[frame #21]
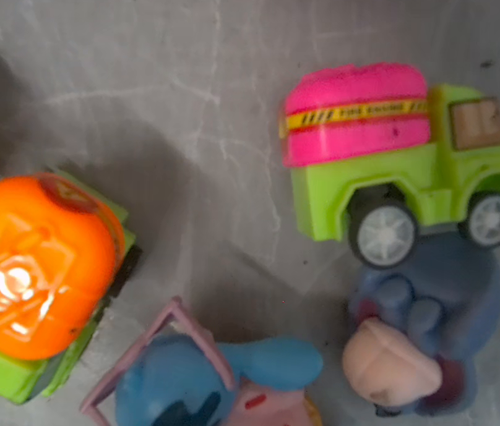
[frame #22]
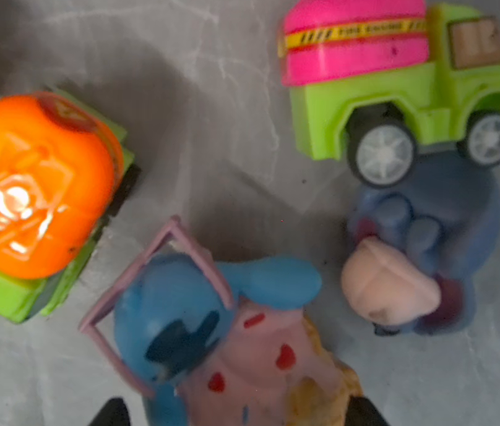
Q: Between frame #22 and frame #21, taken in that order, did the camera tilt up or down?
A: Up.
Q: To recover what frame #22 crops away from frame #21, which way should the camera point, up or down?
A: Up.
